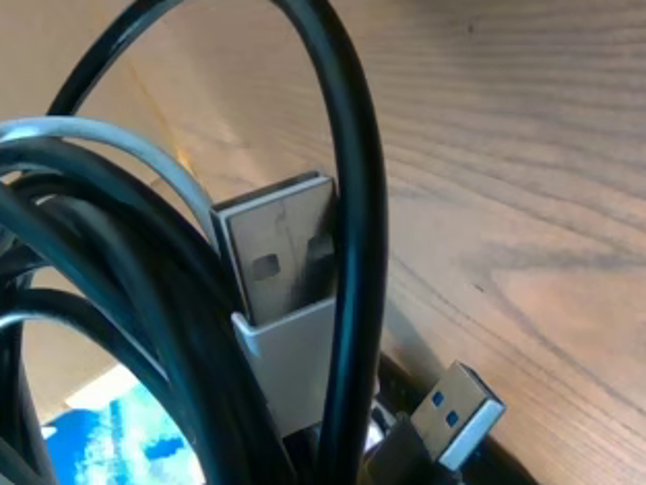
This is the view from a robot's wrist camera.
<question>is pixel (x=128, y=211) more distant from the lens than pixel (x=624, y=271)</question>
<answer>no</answer>
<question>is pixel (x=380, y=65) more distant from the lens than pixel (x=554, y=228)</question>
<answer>yes</answer>
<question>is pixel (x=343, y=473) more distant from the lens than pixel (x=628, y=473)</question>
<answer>no</answer>
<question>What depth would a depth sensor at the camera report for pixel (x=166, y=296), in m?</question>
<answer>0.089</answer>
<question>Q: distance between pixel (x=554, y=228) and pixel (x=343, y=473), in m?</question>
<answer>0.146</answer>
